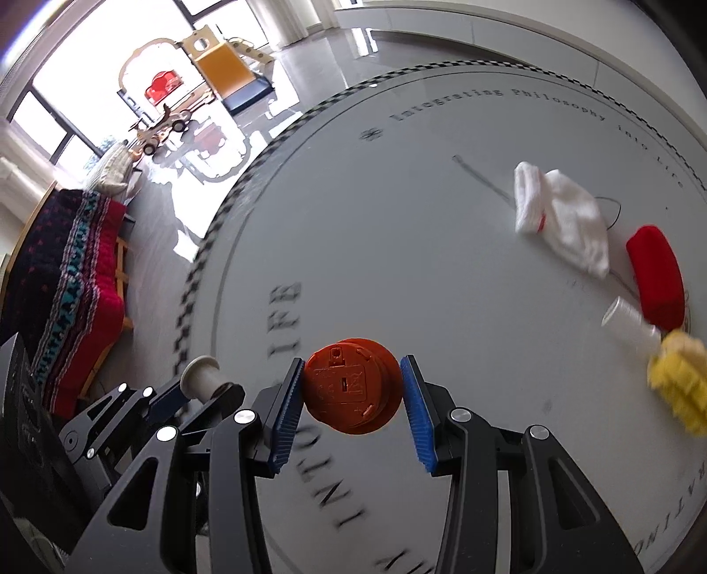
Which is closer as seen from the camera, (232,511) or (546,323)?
(232,511)

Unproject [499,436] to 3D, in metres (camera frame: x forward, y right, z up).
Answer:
(0.072, 0.048, -0.046)

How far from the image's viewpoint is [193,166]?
1262 mm

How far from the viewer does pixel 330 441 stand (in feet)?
0.52

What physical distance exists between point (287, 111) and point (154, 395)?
1510 millimetres

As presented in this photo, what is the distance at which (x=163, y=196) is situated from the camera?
1.25 metres

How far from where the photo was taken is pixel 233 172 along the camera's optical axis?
1058 millimetres

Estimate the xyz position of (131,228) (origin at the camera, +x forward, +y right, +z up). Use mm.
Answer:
(1227, -1396, 429)

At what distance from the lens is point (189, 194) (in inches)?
44.46

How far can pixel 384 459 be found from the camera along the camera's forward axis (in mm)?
144

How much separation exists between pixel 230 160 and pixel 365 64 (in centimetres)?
105.4

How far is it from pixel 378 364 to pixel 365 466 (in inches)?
3.47

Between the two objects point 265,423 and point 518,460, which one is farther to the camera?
point 265,423

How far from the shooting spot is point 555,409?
125 mm

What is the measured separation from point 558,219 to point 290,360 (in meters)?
0.22

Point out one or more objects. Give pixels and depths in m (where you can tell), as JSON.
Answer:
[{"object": "white sock", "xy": [561, 217], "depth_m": 0.145}, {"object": "red pouch", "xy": [656, 278]}, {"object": "patterned blanket", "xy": [66, 274]}, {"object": "small clear bottle", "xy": [628, 322]}, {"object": "thin black wire", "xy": [480, 178]}]

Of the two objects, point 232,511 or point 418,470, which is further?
point 418,470

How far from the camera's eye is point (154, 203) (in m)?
1.26
